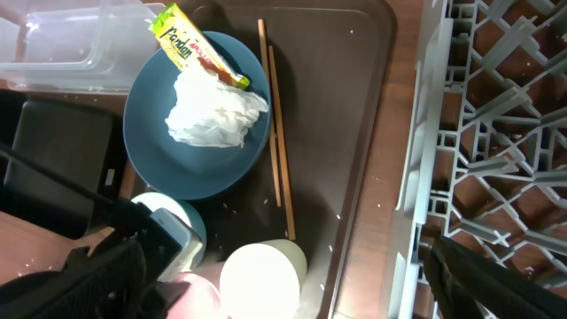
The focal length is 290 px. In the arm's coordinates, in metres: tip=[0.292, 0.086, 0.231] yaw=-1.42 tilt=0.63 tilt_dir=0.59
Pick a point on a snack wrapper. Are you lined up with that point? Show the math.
Snack wrapper: at (191, 49)
Where the gripper would land, going straight down: (345, 216)
Offset right in the image ≈ -0.170 m
Offset up in the image ≈ 0.196 m
Image right, in the arm's axes = (cos(yaw), sin(yaw)) = (cos(-1.42), sin(-1.42)) = (0.150, -0.989)
Image up, in the arm's axes = (-sin(yaw), cos(yaw)) = (0.989, 0.150)
Move = offset right × image right + offset up × image up = -0.170 × (0.150, -0.989) + 0.196 × (0.989, 0.150) = (0.168, 0.198) m
Target = tip + move = (0.292, 0.086) + (0.168, 0.198) = (0.460, 0.284) m
Length of the move = √(0.168² + 0.198²) = 0.260 m
Lined up (within 0.02 m)? 0.260 ≥ 0.02, so no
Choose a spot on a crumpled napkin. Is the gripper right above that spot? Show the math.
Crumpled napkin: at (213, 112)
Where the gripper would land, going straight down: (345, 216)
Offset right in the image ≈ -0.154 m
Offset up in the image ≈ 0.125 m
Image right, in the arm's axes = (cos(yaw), sin(yaw)) = (cos(-1.42), sin(-1.42)) = (0.150, -0.989)
Image up, in the arm's axes = (-sin(yaw), cos(yaw)) = (0.989, 0.150)
Move = offset right × image right + offset up × image up = -0.154 × (0.150, -0.989) + 0.125 × (0.989, 0.150) = (0.101, 0.171) m
Target = tip + move = (0.292, 0.086) + (0.101, 0.171) = (0.393, 0.257) m
Length of the move = √(0.101² + 0.171²) = 0.199 m
Lined up (within 0.02 m)? 0.199 ≥ 0.02, so no
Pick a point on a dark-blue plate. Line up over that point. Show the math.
Dark-blue plate: at (168, 151)
Where the gripper would land, going straight down: (345, 216)
Offset right in the image ≈ -0.230 m
Offset up in the image ≈ 0.080 m
Image right, in the arm's axes = (cos(yaw), sin(yaw)) = (cos(-1.42), sin(-1.42)) = (0.150, -0.989)
Image up, in the arm's axes = (-sin(yaw), cos(yaw)) = (0.989, 0.150)
Move = offset right × image right + offset up × image up = -0.230 × (0.150, -0.989) + 0.080 × (0.989, 0.150) = (0.045, 0.239) m
Target = tip + move = (0.292, 0.086) + (0.045, 0.239) = (0.337, 0.325) m
Length of the move = √(0.045² + 0.239²) = 0.243 m
Lined up before the move (within 0.02 m)? 0.243 ≥ 0.02, so no
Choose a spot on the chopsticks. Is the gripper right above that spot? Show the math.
Chopsticks: at (281, 141)
Where the gripper would land, going straight down: (345, 216)
Offset right in the image ≈ -0.073 m
Offset up in the image ≈ 0.087 m
Image right, in the arm's axes = (cos(yaw), sin(yaw)) = (cos(-1.42), sin(-1.42)) = (0.150, -0.989)
Image up, in the arm's axes = (-sin(yaw), cos(yaw)) = (0.989, 0.150)
Move = offset right × image right + offset up × image up = -0.073 × (0.150, -0.989) + 0.087 × (0.989, 0.150) = (0.075, 0.085) m
Target = tip + move = (0.292, 0.086) + (0.075, 0.085) = (0.367, 0.171) m
Length of the move = √(0.075² + 0.085²) = 0.113 m
Lined up (within 0.02 m)? 0.113 ≥ 0.02, so no
